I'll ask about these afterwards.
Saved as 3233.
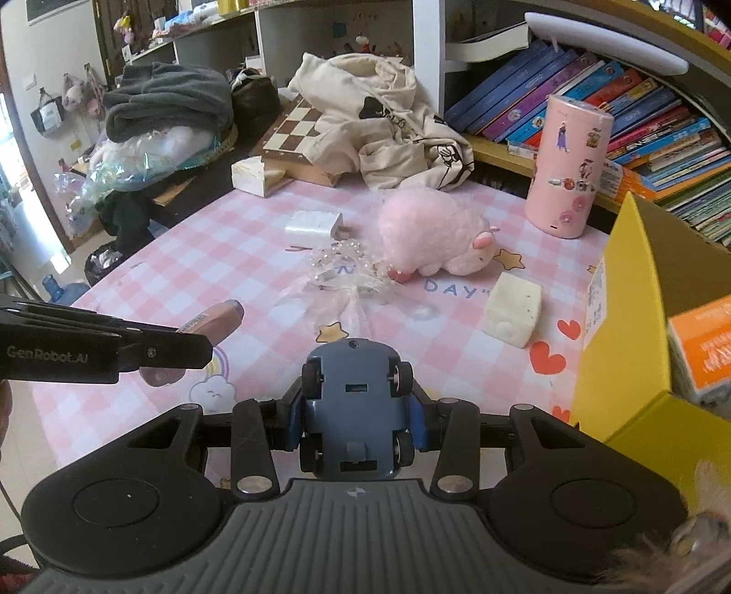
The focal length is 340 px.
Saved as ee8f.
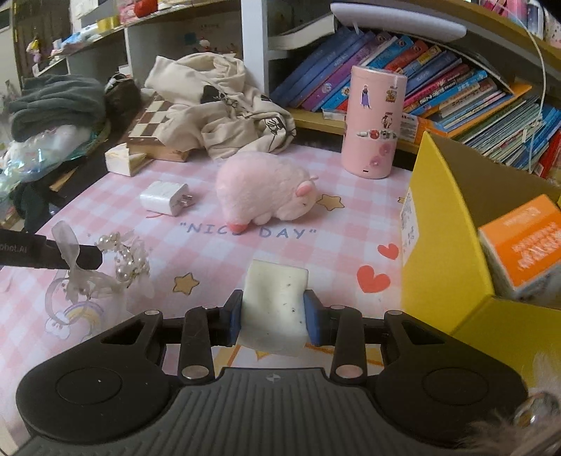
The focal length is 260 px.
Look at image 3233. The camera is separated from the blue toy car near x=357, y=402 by 4.6 inches.
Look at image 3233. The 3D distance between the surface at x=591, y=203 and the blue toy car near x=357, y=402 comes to 15.2 inches.
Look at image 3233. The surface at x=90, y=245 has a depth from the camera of 74.0 inches.
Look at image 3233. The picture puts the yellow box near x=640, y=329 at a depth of 5.4 inches.
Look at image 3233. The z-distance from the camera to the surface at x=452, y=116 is 19.5 inches.
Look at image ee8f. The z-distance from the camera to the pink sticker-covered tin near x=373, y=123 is 12.6 inches.
